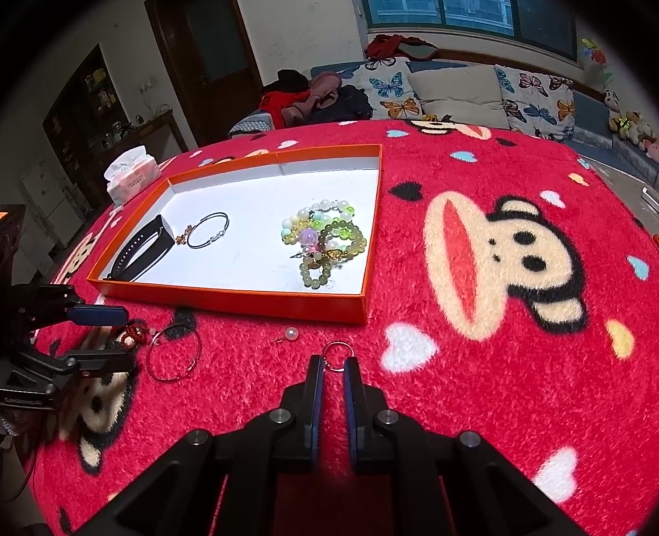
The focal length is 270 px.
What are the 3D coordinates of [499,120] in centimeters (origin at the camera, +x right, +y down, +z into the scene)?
(101.1, -91.8, 119.6)

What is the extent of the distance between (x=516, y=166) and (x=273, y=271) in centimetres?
29.5

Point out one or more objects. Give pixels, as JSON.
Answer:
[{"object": "small ring", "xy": [336, 357]}]

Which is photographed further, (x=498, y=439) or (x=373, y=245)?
(x=373, y=245)

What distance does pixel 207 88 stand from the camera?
6.272ft

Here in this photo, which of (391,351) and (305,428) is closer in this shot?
(305,428)

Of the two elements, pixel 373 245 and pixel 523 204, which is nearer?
pixel 373 245

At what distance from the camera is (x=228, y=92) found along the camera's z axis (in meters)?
1.92

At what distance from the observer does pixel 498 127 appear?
120.8cm

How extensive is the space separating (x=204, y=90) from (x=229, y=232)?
2.60 metres

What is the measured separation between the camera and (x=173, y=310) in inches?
7.53

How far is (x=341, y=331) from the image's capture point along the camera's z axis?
15.6 centimetres

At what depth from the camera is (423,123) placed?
37.0cm

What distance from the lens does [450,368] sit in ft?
0.41

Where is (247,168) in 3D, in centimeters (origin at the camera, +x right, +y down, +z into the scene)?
(-9.9, -12.3, 30.0)

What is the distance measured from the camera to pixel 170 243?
246mm

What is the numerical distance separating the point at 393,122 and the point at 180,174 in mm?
331

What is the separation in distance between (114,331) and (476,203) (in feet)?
1.16
